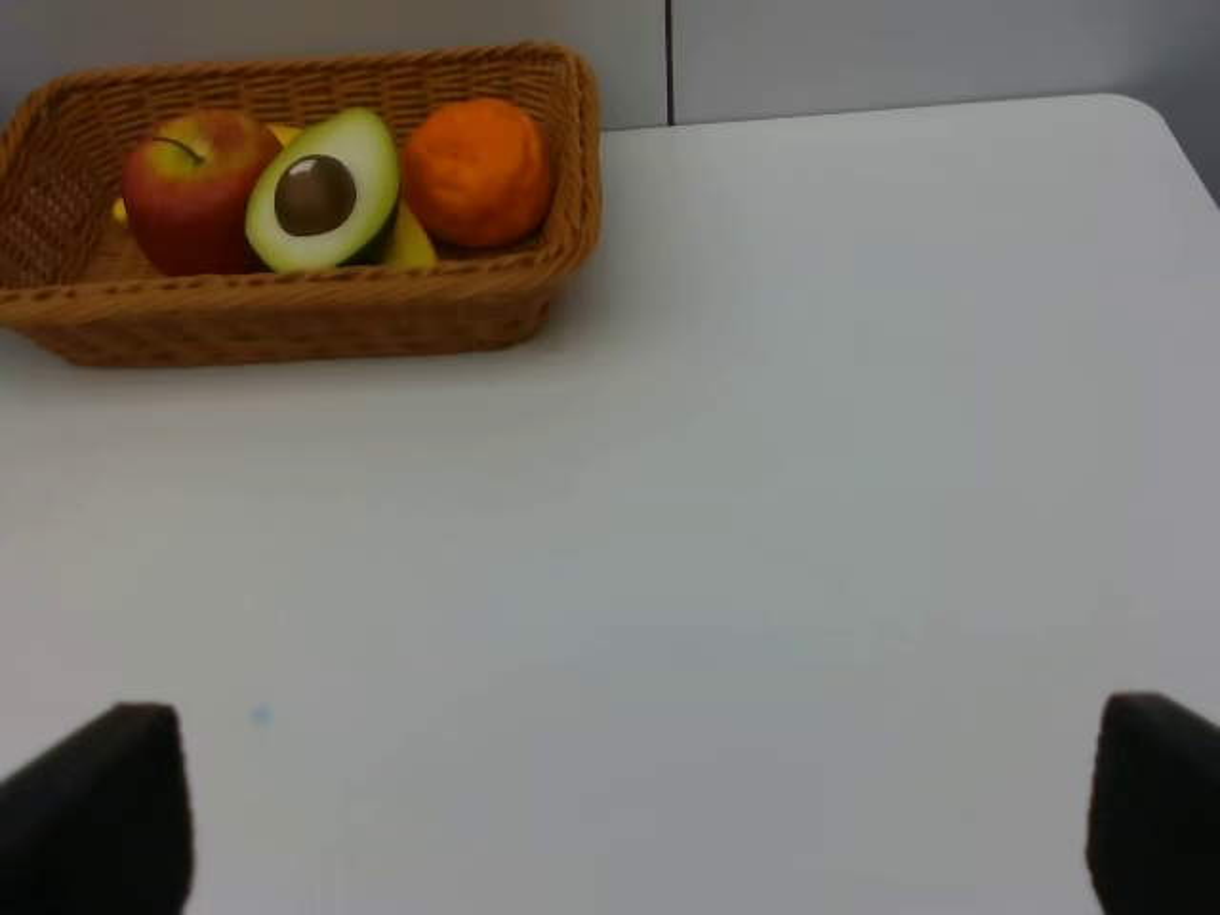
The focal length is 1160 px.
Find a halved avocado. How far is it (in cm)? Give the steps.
Position in the image: (325, 201)
Edges: (250, 198), (400, 181)
Apparent span = sqrt((400 - 250)**2 + (198 - 181)**2) = 151 px
True span ~ 6.8 cm
Distance from the camera = focal length * true span / apparent span = 1160 * 6.8 / 151 = 52.2 cm
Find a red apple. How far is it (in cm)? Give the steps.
Position in the image: (193, 172)
Edges: (122, 176), (246, 201)
Apparent span = sqrt((246 - 122)**2 + (201 - 176)**2) = 126 px
True span ~ 5.7 cm
Distance from the camera = focal length * true span / apparent span = 1160 * 5.7 / 126 = 52.5 cm
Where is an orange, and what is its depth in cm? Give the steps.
Position in the image: (477, 166)
Edges: (477, 100), (477, 246)
Apparent span = 246 - 100 = 146 px
True span ~ 7.2 cm
Distance from the camera = focal length * true span / apparent span = 1160 * 7.2 / 146 = 57.2 cm
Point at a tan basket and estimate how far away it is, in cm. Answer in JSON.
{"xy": [82, 294], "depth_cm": 49.7}
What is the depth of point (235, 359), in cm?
55.2
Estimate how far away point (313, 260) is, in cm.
51.0
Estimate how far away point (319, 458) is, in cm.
51.6
